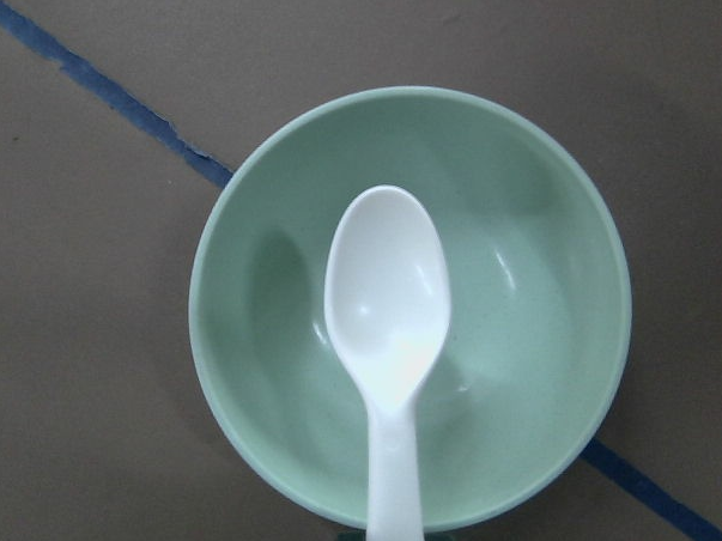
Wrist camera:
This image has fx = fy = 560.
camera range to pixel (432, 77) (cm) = 22.3
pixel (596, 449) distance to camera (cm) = 21.6
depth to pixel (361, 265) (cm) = 18.2
